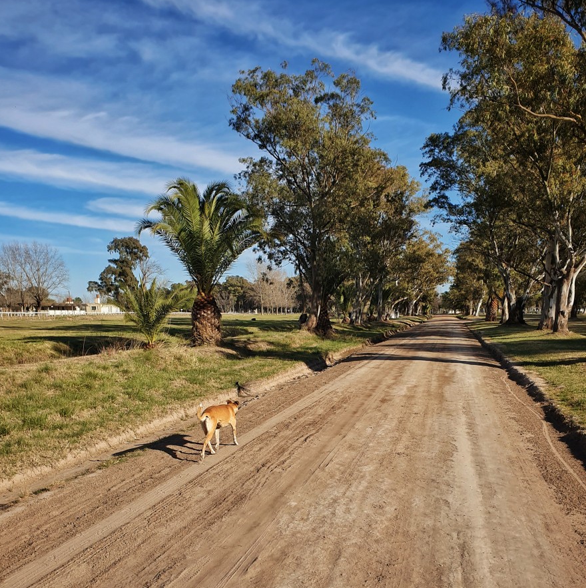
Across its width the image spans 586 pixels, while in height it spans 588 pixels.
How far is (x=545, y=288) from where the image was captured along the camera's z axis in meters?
29.6

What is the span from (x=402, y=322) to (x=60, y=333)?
42574 millimetres

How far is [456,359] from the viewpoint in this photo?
16330 mm

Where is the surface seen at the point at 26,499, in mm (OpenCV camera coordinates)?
(-3084, 2377, 4686)

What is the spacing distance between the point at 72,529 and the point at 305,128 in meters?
22.7

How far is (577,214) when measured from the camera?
23306 mm

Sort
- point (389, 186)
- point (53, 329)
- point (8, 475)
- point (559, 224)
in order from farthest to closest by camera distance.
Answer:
1. point (389, 186)
2. point (53, 329)
3. point (559, 224)
4. point (8, 475)

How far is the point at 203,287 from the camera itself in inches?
622

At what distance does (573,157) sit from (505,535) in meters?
20.9

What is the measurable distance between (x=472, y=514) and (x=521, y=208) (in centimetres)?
2175

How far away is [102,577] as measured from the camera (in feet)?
10.4

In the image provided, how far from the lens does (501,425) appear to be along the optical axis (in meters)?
7.15

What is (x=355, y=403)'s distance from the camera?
8.85 meters

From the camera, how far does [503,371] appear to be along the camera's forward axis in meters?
13.4

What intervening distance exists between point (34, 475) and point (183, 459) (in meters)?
1.91

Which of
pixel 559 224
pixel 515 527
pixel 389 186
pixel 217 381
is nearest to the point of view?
pixel 515 527

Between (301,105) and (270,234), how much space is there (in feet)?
25.0

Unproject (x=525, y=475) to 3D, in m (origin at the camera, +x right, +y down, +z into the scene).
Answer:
(2.89, 2.25, 5.03)

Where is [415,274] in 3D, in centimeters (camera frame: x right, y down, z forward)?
(1658, -263, 5478)

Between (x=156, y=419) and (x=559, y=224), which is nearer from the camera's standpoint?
(x=156, y=419)

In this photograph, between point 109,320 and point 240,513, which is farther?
point 109,320

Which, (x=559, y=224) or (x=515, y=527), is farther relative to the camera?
(x=559, y=224)

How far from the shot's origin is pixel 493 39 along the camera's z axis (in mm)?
12671
